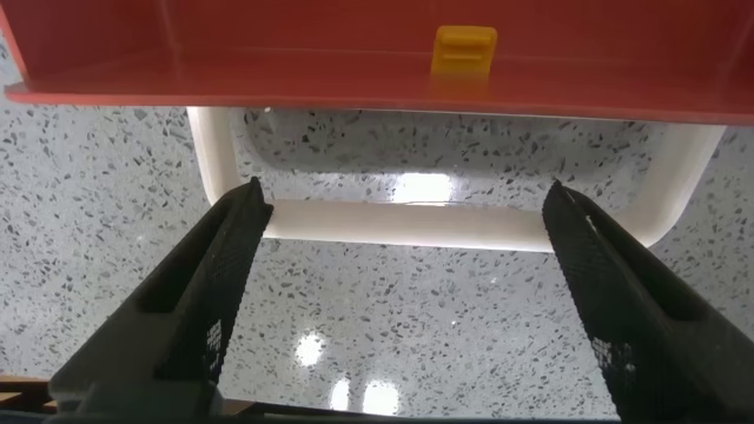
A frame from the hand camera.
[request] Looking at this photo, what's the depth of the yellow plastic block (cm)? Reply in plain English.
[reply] I'd estimate 10.2 cm.
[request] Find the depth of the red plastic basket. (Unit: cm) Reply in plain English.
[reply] The depth is 12.9 cm.
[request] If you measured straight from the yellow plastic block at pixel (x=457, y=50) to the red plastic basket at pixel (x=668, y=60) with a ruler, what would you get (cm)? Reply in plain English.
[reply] I'd say 8.2 cm.
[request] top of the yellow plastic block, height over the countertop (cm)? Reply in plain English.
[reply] It reaches 3.5 cm.
